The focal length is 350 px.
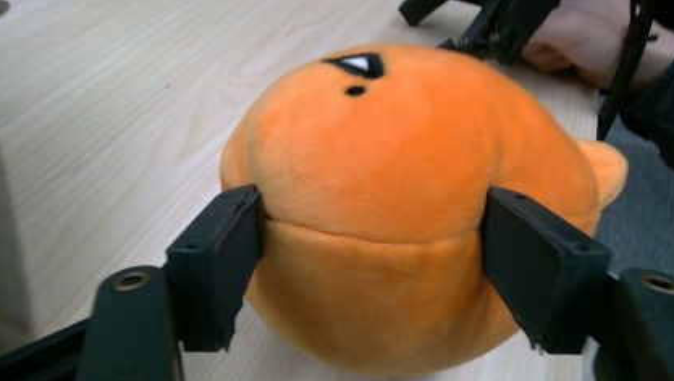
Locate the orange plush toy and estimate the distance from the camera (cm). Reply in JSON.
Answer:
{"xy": [408, 199], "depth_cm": 9.4}

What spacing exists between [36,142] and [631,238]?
1358mm

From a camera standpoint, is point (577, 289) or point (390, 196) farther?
point (390, 196)

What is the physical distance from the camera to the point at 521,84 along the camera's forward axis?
28.7cm

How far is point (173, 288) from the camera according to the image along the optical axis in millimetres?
67

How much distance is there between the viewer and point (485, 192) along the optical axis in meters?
0.089

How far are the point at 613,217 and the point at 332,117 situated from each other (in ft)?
4.317

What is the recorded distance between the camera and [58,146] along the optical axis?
0.741 ft

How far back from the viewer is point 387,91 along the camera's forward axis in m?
0.100

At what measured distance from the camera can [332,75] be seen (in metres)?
0.099

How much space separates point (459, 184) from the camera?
0.280 feet

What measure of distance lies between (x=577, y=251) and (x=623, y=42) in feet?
0.893

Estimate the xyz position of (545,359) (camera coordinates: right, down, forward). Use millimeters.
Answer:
(98, 79, 163)

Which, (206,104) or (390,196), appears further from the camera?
(206,104)

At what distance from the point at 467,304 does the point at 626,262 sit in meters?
1.212

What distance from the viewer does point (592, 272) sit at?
0.063m

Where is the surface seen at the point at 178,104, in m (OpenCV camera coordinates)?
(-0.115, -0.063, 0.254)

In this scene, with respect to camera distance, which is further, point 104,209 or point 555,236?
point 104,209
